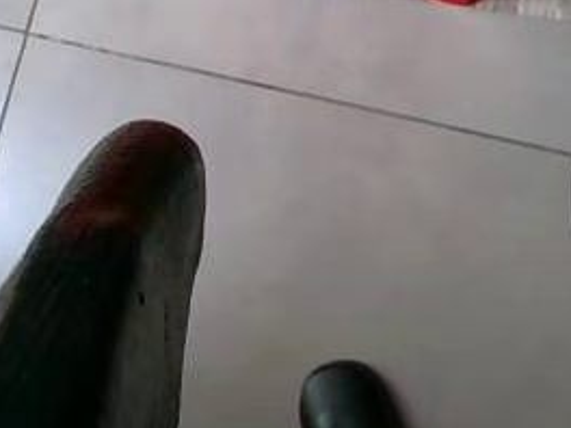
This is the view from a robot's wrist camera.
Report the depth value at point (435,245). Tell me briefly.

It's about 67.0 centimeters away.

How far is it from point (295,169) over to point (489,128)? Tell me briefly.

Around 15.3 centimeters, point to point.

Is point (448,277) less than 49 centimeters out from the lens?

no

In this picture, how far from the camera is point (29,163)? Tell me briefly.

Approximately 74.0 centimeters.

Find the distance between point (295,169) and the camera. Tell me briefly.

69.3 centimeters from the camera.

